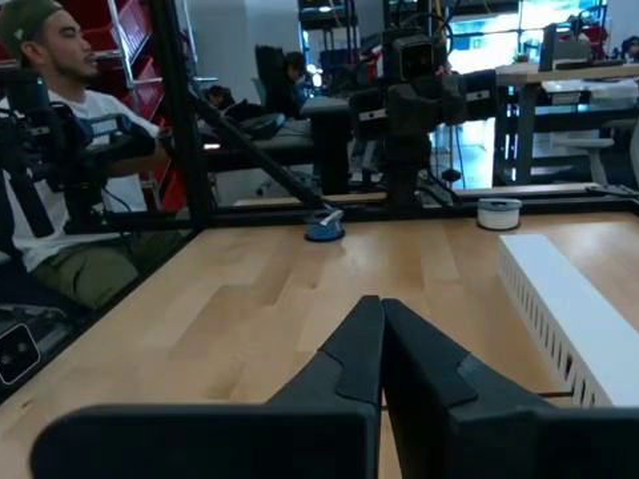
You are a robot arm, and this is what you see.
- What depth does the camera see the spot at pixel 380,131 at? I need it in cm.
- 61.5 cm
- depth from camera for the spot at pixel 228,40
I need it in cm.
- 358.3 cm
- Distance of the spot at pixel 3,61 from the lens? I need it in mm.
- 2104 mm
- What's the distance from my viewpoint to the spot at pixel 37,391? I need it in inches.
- 16.1 in
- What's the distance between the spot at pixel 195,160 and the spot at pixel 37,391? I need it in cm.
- 44.6 cm
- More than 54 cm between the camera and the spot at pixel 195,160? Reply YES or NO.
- YES
